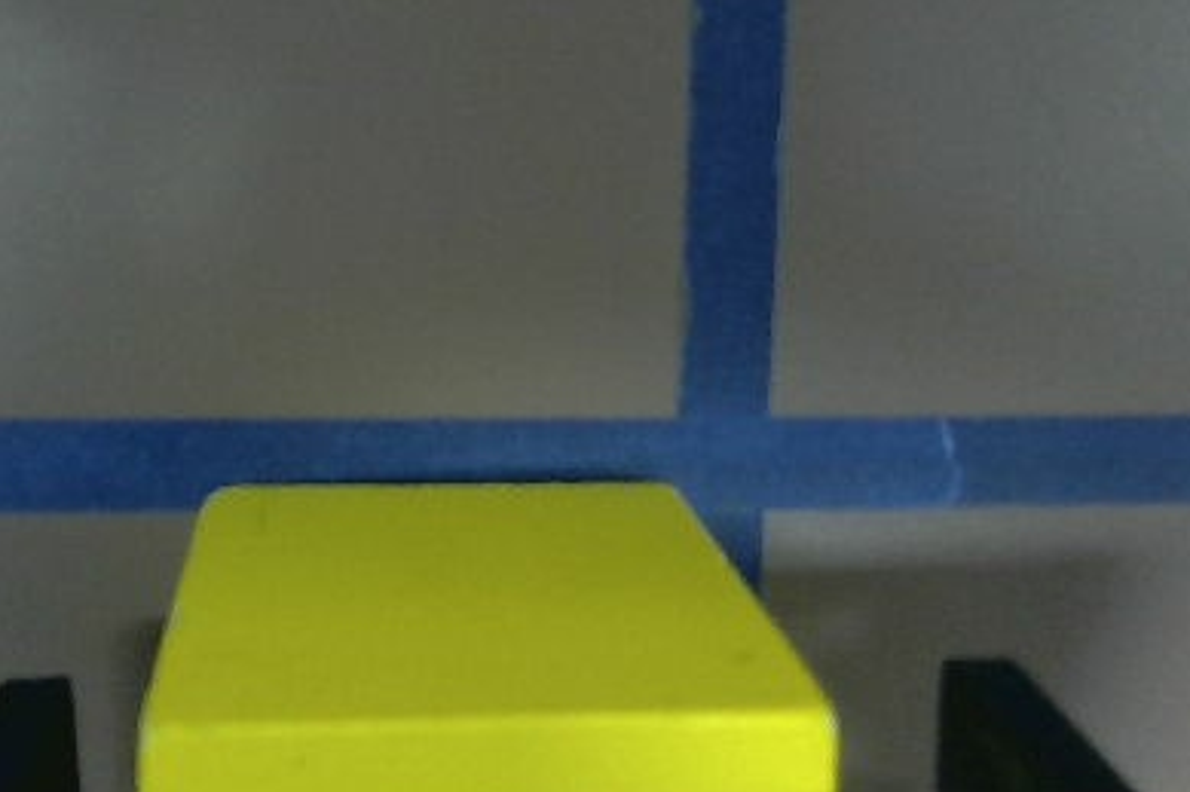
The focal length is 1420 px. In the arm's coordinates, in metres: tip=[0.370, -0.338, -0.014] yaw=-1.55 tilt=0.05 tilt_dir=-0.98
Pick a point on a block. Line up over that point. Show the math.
Block: pixel (445, 701)
Going straight down, the gripper lands at: (497, 703)
Error right in the picture ≈ -0.010 m
Error up in the picture ≈ 0.025 m
Picture right, in the arm's axes = (cos(yaw), sin(yaw)) = (cos(-1.55), sin(-1.55)) = (0.021, -1.000)
Picture up, in the arm's axes = (-sin(yaw), cos(yaw)) = (1.000, 0.021)
Move = error right × picture right + error up × picture up = -0.010 × (0.021, -1.000) + 0.025 × (1.000, 0.021) = (0.025, 0.011) m
New position = tip + move = (0.370, -0.338) + (0.025, 0.011) = (0.395, -0.327) m
Length of the move = √(0.025² + 0.011²) = 0.027 m
Already lined up (within 0.02 m)? 0.027 ≥ 0.02, so no
